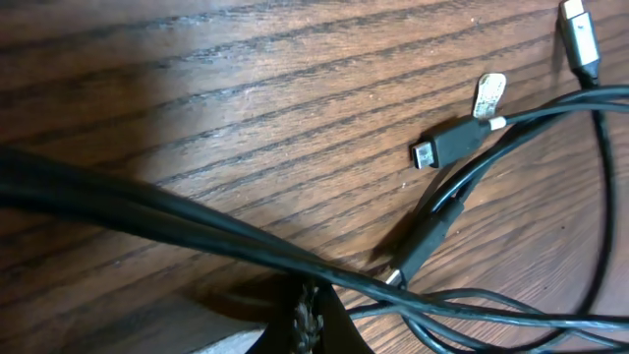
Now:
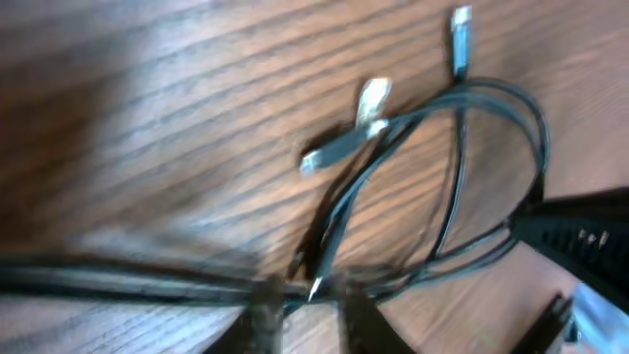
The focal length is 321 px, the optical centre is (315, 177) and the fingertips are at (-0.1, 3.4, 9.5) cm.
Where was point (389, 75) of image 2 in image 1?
[506, 73]
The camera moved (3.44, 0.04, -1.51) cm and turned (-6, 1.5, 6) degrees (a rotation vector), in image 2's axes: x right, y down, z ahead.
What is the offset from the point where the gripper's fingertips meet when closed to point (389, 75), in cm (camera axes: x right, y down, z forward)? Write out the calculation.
Match in image 1: (506, 73)
Lens distortion: small
Corrected for the turn = (506, 73) rotated by (6, -1.5, -6) degrees = (489, 16)
Shift in x = 489 − 389 = 100 px
Pixels from centre = 489 − 315 = 174 px
Depth = (focal length × move right − pixels from centre × move ahead) / shift = (321 × 3.44 − 174 × (-1.51)) / 100 = (1104.24 − (-262.74)) / 100 = 1366.98 / 100 = 13.7 cm
Right of the camera = (x − centre x) × depth / focal length = (389 − 315) × 13.7 / 321 = 3.2 cm
Down from the camera = (y − centre y) × depth / focal length = (75 − 177) × 13.7 / 321 = -4.4 cm
From the fingertips = (right, down, depth) − fingertips = (3.2, -4.4, 13.7) − (-0.1, 3.4, 9.5) = (3.3, -7.8, 4.2) cm
Would the fingertips close on that exact spot? no
